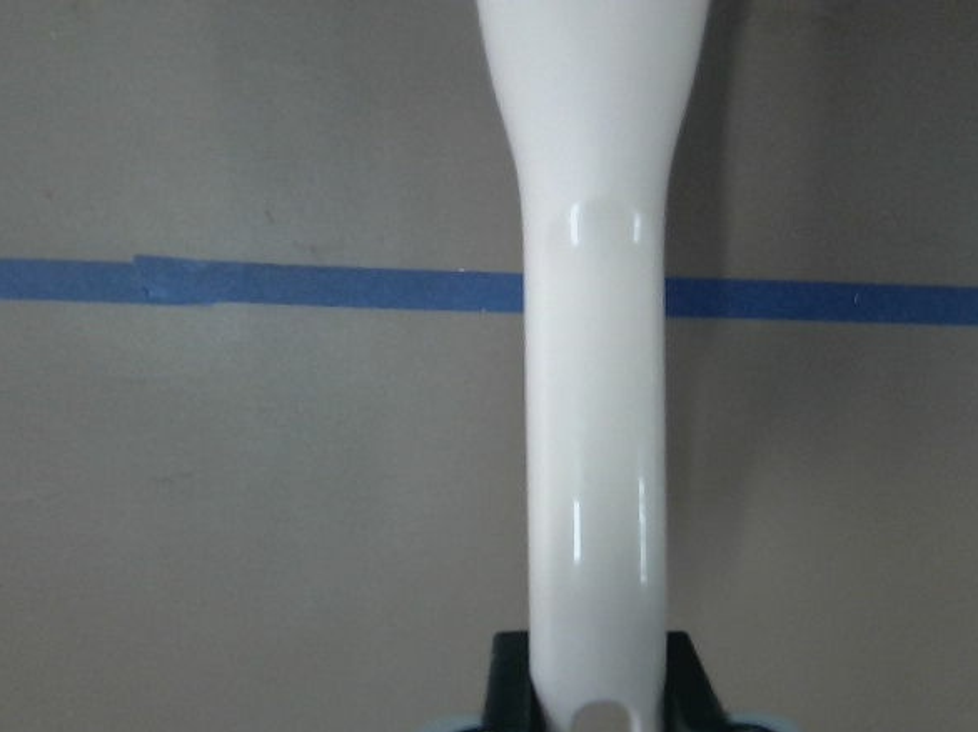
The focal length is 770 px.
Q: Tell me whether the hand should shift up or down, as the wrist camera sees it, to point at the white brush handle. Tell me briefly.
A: Up in the wrist-cam view.
